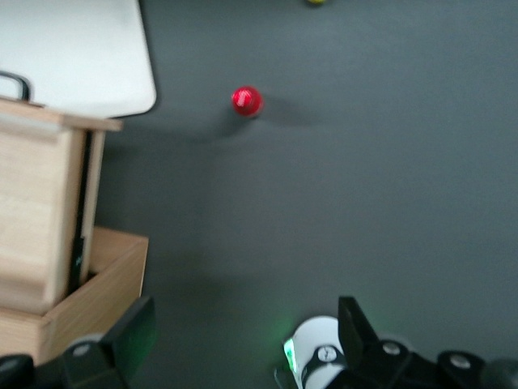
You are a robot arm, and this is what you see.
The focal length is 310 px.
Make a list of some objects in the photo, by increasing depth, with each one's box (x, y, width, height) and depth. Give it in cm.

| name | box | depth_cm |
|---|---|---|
| red ball | [231, 86, 33, 32] | 49.6 |
| white tray | [0, 0, 156, 118] | 62.8 |

